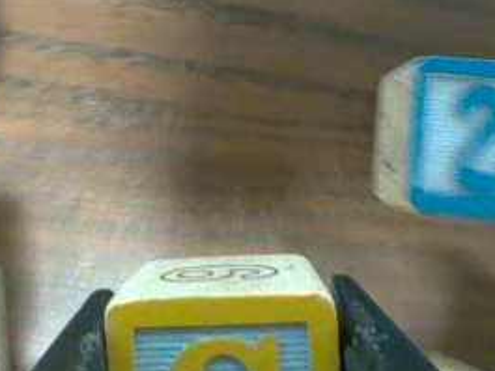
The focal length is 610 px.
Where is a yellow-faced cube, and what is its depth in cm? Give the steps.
Position in the image: (221, 321)
Opposite edges: (109, 355), (337, 355)
Span in the image = 337 - 109 = 228 px
Actual span ≈ 2.9 cm
Depth = focal length × actual span / span in the image = 610 × 2.9 / 228 = 7.8 cm
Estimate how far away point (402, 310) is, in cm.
14.3
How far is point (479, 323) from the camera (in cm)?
14.2
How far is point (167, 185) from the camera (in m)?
0.15
